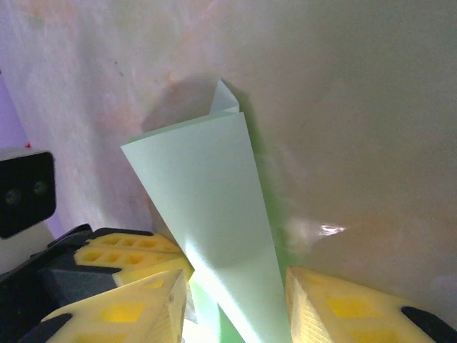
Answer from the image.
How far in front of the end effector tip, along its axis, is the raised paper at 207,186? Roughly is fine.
Approximately 2 centimeters.

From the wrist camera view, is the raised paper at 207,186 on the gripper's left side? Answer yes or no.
yes

